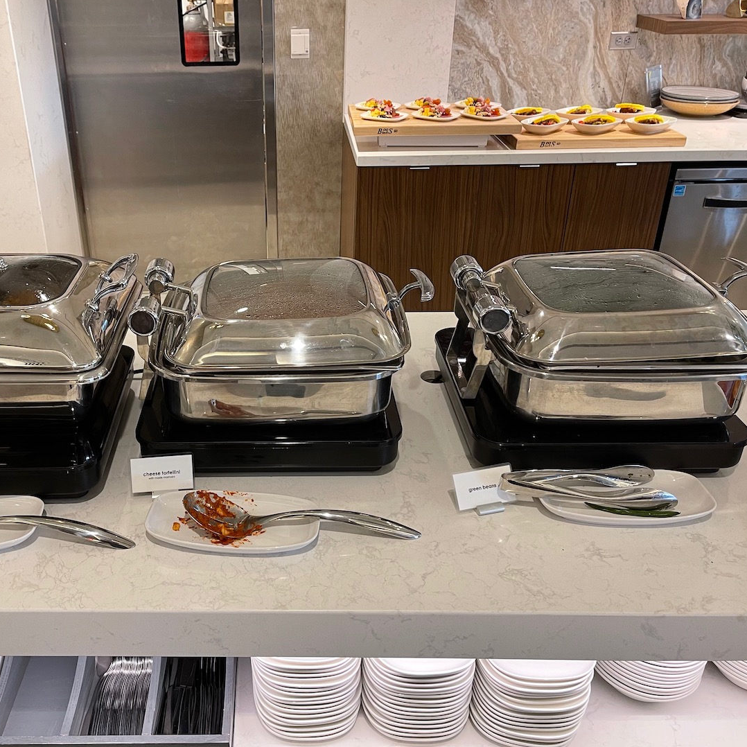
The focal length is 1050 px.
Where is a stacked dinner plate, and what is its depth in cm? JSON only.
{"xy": [530, 701], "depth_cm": 133.3}
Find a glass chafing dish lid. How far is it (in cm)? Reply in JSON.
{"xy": [619, 310], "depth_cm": 133.3}
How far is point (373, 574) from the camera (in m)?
1.245
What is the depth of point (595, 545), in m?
1.285
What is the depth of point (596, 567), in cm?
125.0
